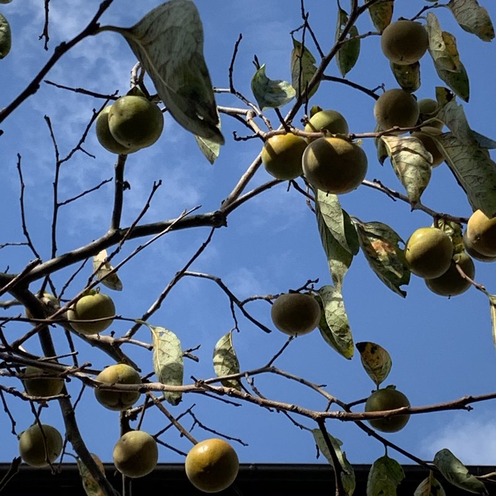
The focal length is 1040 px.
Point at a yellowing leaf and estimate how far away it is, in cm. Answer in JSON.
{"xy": [333, 250], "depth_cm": 103.1}
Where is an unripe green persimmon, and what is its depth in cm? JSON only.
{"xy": [334, 165], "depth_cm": 95.4}
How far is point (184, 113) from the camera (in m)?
0.78
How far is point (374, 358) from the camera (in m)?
1.13
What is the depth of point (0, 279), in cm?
120.2
